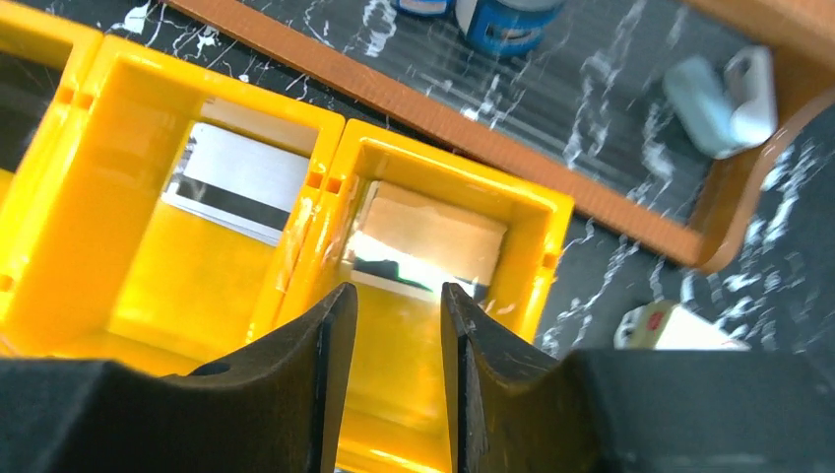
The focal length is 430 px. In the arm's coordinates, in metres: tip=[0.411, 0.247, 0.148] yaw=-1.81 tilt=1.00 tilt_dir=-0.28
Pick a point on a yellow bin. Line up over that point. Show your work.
Yellow bin: pixel (146, 288)
Where the gripper would land: (389, 293)
Error right in the image ≈ -0.151 m
Error up in the image ≈ 0.002 m
Image right, in the arm's axes = (cos(yaw), sin(yaw)) = (cos(-1.81), sin(-1.81)) = (-0.237, -0.972)
Image up, in the arm's axes = (-sin(yaw), cos(yaw)) = (0.972, -0.237)
Move = error right * image right + error up * image up = -0.151 * (-0.237, -0.972) + 0.002 * (0.972, -0.237) = (0.038, 0.146) m
New position = tip + move = (0.411, 0.247) + (0.038, 0.146) = (0.449, 0.393) m
Distance to move = sqrt(0.038^2 + 0.146^2) = 0.151 m
Already lined up (within 0.02 m)? 0.151 >= 0.02, so no
